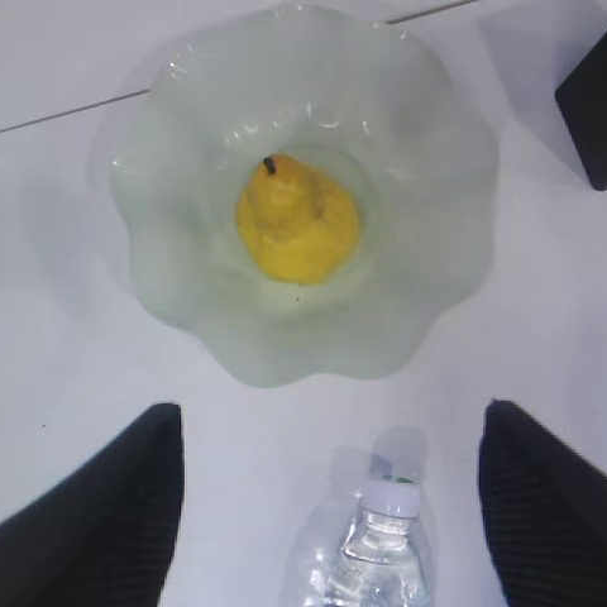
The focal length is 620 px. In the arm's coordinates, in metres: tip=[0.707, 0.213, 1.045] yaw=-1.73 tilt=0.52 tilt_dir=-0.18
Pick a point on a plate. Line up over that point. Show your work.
Plate: at (421, 253)
Spot straight below the gripper: (317, 400)
Offset right in the image: about 0.061 m
Offset up in the image: about 0.089 m
Image right, in the arm's axes = (cos(yaw), sin(yaw)) = (cos(-1.73), sin(-1.73)) = (-0.159, -0.987)
Image up, in the arm's axes = (-sin(yaw), cos(yaw)) = (0.987, -0.159)
Move = offset right * image right + offset up * image up = 0.061 * (-0.159, -0.987) + 0.089 * (0.987, -0.159) = (0.078, -0.074) m
Target = tip + move = (0.707, 0.213) + (0.078, -0.074) = (0.785, 0.139) m
Length of the move = sqrt(0.078^2 + (-0.074)^2) = 0.108 m
Lined up already (within 0.02 m)? 0.108 >= 0.02, so no
